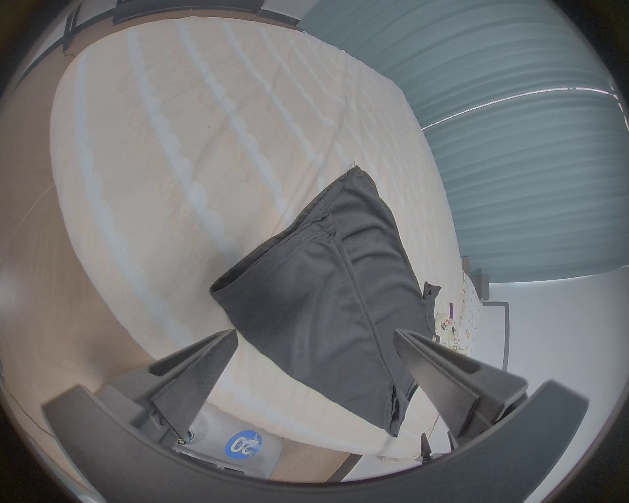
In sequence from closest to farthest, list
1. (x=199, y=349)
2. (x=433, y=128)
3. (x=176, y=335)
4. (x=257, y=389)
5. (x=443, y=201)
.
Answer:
(x=199, y=349) → (x=176, y=335) → (x=257, y=389) → (x=443, y=201) → (x=433, y=128)

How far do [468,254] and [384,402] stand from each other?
1880 mm

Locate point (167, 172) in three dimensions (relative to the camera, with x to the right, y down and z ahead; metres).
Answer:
(-0.124, -0.068, 0.109)

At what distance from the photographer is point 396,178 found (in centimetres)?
37.8

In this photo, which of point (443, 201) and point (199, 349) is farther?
point (443, 201)

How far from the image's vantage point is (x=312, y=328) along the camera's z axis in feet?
0.590

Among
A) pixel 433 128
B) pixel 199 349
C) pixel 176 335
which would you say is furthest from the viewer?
pixel 433 128

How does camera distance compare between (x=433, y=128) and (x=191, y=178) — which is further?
(x=433, y=128)

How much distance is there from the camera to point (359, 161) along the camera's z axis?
281mm

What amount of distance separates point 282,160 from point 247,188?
0.060m

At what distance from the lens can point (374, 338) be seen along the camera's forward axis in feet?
0.841

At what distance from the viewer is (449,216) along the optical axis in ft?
3.034

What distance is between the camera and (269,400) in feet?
0.483

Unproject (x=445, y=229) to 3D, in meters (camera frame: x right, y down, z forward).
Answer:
(0.692, -0.117, 0.754)

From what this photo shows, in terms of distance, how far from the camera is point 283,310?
6.25 inches

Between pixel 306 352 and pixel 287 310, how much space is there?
58mm

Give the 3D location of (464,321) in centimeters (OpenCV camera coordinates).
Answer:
(106.9, 48.8, 90.3)

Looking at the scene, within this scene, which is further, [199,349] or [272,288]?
[272,288]

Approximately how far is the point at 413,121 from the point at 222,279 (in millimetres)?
1167

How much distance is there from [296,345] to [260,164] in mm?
196

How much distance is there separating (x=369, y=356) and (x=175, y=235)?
0.988 feet

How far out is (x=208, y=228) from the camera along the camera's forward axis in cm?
13.2

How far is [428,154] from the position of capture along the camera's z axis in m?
0.788
